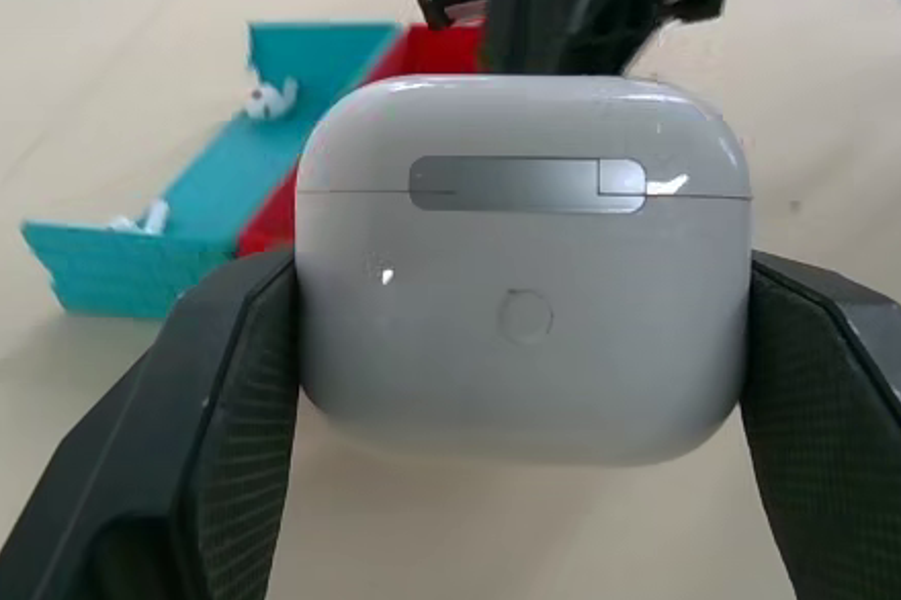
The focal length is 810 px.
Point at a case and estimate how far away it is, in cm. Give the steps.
Position in the image: (525, 271)
Edge pixels: (296, 263), (748, 275)
Size in pixels = √((748 − 296)² + (275 − 263)²) = 452 px
Actual size ≈ 5.2 cm
Depth = focal length × actual size / size in pixels = 810 × 5.2 / 452 = 9.3 cm
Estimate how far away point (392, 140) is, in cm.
9.0
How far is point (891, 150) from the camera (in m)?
0.309
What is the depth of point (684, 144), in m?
0.088
